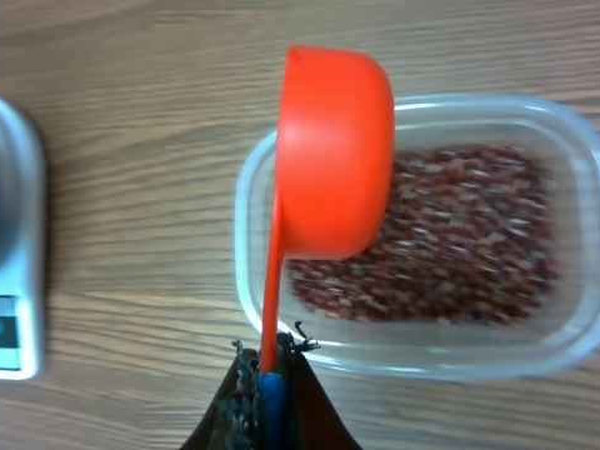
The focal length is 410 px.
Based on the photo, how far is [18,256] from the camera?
28.1 cm

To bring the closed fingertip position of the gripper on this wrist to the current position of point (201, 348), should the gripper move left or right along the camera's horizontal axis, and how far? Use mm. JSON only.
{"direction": "left", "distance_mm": 62}

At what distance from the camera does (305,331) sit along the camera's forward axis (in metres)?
0.254

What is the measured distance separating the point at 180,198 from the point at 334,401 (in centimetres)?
16.8

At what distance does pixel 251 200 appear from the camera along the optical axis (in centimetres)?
19.6

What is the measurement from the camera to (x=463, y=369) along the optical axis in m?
0.223

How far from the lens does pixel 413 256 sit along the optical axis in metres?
0.218

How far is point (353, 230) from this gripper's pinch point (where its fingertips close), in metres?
0.039

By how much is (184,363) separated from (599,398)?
242 mm

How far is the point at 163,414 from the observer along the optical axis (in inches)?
10.74

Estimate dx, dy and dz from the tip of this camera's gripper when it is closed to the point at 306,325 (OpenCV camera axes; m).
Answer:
(0.009, 0.029, 0.160)

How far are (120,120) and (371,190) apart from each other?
25.7 centimetres

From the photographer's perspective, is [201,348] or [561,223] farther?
[201,348]

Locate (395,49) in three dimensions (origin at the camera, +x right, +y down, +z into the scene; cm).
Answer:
(6.0, -11.0, 25.6)

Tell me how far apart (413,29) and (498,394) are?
221 millimetres

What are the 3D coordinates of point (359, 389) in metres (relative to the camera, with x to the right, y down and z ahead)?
(0.036, 0.099, 0.246)

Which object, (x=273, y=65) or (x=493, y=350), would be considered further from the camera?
(x=273, y=65)

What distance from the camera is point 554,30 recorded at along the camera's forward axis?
237 mm

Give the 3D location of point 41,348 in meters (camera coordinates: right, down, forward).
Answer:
(-0.191, 0.091, 0.291)

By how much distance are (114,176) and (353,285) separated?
0.193 meters

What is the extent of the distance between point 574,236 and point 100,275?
291 millimetres

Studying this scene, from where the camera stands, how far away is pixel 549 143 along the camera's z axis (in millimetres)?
186

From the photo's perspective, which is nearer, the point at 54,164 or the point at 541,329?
the point at 541,329

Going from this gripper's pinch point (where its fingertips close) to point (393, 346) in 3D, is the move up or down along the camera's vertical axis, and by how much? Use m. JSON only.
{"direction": "down", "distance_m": 0.038}

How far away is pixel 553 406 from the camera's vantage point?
0.224 metres

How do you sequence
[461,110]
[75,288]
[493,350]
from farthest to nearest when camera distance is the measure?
[75,288] > [493,350] > [461,110]

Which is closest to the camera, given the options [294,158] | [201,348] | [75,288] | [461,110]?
[294,158]
